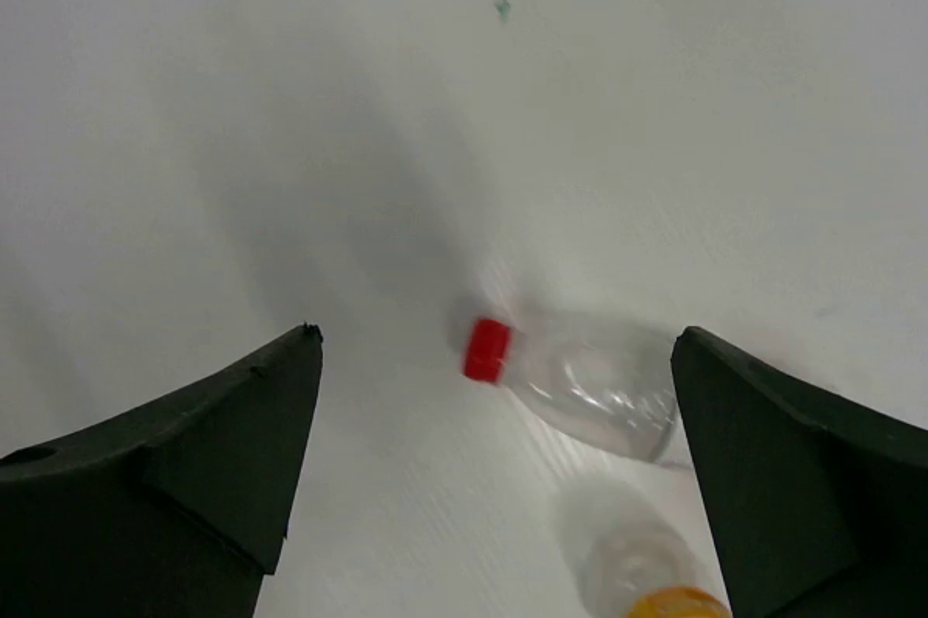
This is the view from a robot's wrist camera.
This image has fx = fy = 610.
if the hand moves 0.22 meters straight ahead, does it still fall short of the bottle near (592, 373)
nope
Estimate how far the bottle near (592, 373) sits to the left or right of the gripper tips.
2 inches to the right
